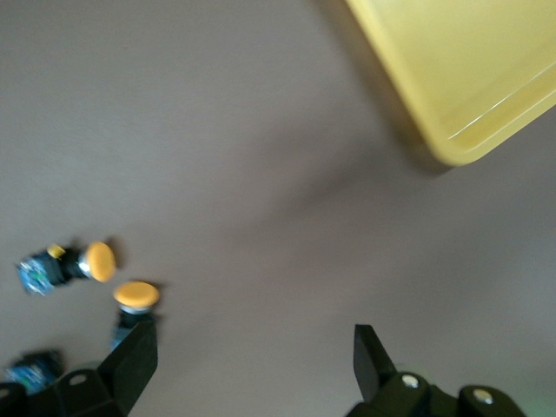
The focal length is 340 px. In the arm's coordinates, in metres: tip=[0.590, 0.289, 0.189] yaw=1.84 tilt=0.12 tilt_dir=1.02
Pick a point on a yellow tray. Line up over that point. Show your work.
Yellow tray: at (470, 65)
Spot straight below the gripper: (252, 228)
Gap right in the picture ~ 0.226 m
Gap up in the picture ~ 0.165 m
Picture right, in the arm's axes = (cos(yaw), sin(yaw)) = (cos(1.84), sin(1.84)) = (-0.266, 0.964)
Picture up, in the arm's axes = (-sin(yaw), cos(yaw)) = (-0.964, -0.266)
Move = gap right * picture right + gap up * picture up = 0.226 * (-0.266, 0.964) + 0.165 * (-0.964, -0.266) = (-0.219, 0.174) m
New position = tip + move = (0.590, 0.289) + (-0.219, 0.174) = (0.371, 0.463) m
Length of the move = sqrt((-0.219)**2 + 0.174**2) = 0.280 m
Lined up to begin with (within 0.02 m)? 0.280 >= 0.02, so no
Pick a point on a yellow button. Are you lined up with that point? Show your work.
Yellow button: at (135, 294)
Spot straight below the gripper: (252, 228)
Gap right in the picture ~ -0.119 m
Gap up in the picture ~ -0.059 m
Picture right, in the arm's axes = (cos(yaw), sin(yaw)) = (cos(1.84), sin(1.84)) = (-0.266, 0.964)
Picture up, in the arm's axes = (-sin(yaw), cos(yaw)) = (-0.964, -0.266)
Move = gap right * picture right + gap up * picture up = -0.119 * (-0.266, 0.964) + (-0.059) * (-0.964, -0.266) = (0.089, -0.099) m
New position = tip + move = (0.590, 0.289) + (0.089, -0.099) = (0.679, 0.190) m
Length of the move = sqrt(0.089**2 + (-0.099)**2) = 0.133 m
Lined up (within 0.02 m)? 0.133 >= 0.02, so no
